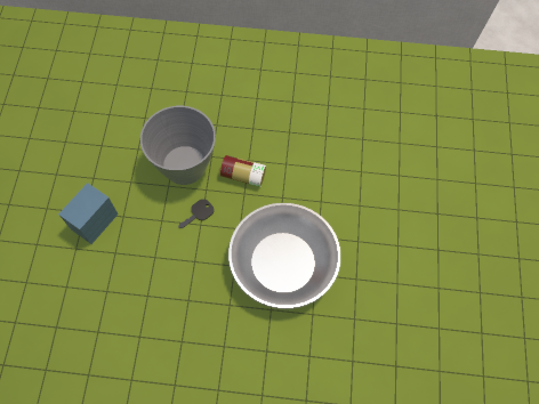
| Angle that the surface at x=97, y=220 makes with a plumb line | 0 deg |
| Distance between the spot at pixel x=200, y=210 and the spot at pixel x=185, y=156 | 3 inches |
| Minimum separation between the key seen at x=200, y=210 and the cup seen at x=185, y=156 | 1 inch |
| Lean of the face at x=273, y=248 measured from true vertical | 90 deg |
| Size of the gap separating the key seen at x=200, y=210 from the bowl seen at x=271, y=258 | 2 inches |
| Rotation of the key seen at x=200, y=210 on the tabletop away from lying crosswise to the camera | 41 deg |
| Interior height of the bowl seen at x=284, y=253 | 1 inch |
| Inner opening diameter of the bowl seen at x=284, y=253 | 5 inches |
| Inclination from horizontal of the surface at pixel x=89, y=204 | 0 deg |
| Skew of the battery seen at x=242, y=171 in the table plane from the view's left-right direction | 16 deg |
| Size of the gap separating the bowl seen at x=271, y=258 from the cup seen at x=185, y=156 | 3 inches |
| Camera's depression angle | 64 deg |
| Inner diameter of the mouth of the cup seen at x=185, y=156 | 3 inches |
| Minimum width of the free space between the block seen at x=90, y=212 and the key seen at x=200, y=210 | 3 inches |
